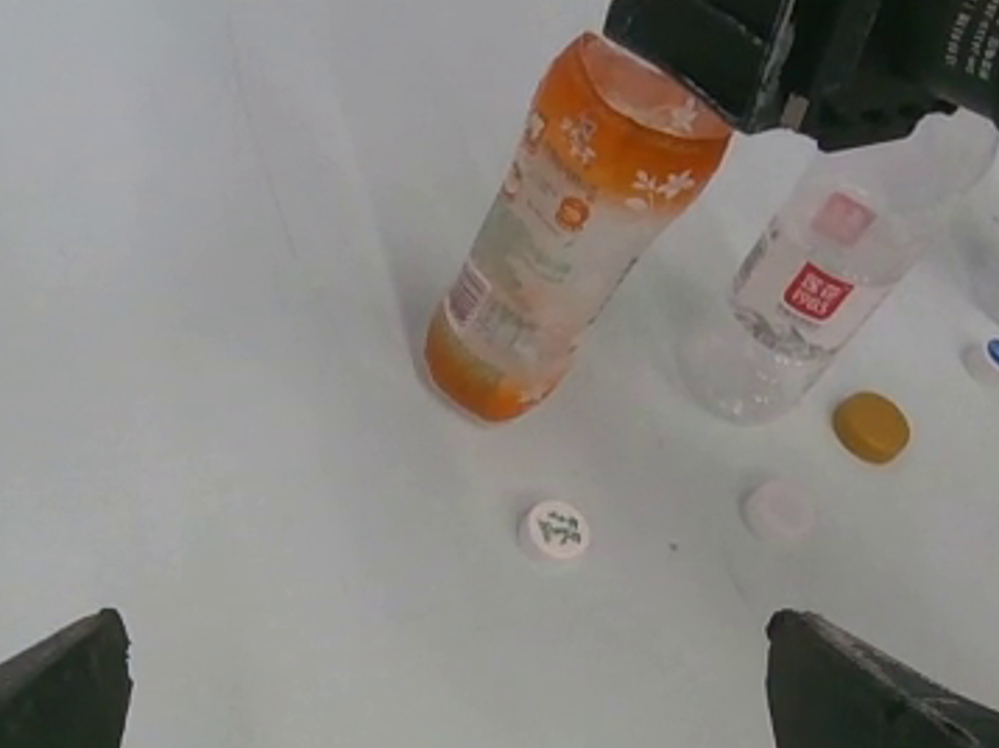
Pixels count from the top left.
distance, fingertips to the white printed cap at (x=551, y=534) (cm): 33
